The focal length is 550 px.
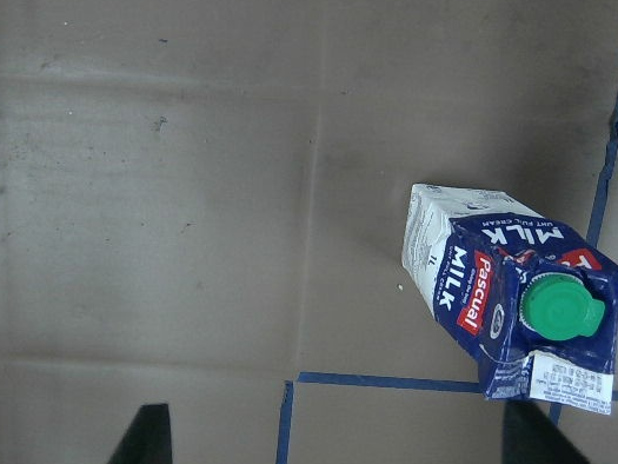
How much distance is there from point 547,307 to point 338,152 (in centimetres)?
21.0

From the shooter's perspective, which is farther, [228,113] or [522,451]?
[228,113]

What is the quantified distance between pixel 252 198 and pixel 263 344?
12.6cm

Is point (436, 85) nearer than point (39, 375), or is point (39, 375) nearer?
point (436, 85)

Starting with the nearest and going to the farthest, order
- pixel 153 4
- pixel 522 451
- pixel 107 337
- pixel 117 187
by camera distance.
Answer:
pixel 522 451, pixel 153 4, pixel 117 187, pixel 107 337

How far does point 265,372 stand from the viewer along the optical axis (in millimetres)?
471

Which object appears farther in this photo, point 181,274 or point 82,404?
point 82,404

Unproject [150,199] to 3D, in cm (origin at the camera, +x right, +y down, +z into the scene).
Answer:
(-12.6, -2.6, 42.8)

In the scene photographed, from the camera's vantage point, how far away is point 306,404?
0.480m

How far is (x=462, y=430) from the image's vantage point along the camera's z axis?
0.491 metres

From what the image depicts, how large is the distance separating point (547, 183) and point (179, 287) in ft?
1.006

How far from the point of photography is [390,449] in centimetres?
49.4

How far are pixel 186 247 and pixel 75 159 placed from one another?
0.109 meters

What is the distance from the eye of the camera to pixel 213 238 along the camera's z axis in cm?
43.8

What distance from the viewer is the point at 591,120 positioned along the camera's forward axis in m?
0.423

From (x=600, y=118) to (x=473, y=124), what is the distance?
0.098m

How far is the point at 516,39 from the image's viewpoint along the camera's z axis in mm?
405

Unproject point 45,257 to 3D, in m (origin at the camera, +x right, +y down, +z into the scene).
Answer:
(-0.214, 0.021, 0.437)

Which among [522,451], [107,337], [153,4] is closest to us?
[522,451]

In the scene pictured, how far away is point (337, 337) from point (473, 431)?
153 millimetres

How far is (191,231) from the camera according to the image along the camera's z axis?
17.14 inches

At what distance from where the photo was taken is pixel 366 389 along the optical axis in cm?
47.8

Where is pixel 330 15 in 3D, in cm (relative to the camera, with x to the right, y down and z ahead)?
(1.5, -15.8, 39.6)
